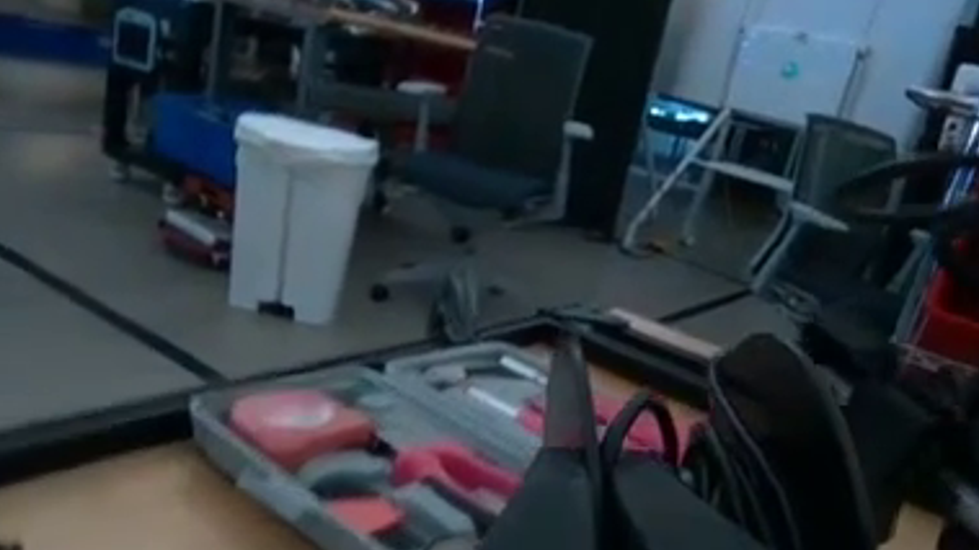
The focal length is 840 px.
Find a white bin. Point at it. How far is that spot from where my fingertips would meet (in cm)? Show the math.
Where the fingertips would meet: at (607, 486), depth ~ 11.0 cm
White bin: at (303, 161), depth ~ 253.2 cm
Forward = object depth - fingertip depth = 253.2 - 11.0 = 242.2 cm
Right of the fingertips ~ -69.5 cm
Down from the fingertips ~ -56.1 cm
Total distance = sqrt(forward**2 + right**2 + down**2) = sqrt(242.2**2 + (-69.5)**2 + (-56.1)**2) = 258.1 cm
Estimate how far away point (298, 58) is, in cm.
361.4
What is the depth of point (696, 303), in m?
3.643
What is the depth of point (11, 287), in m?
2.492
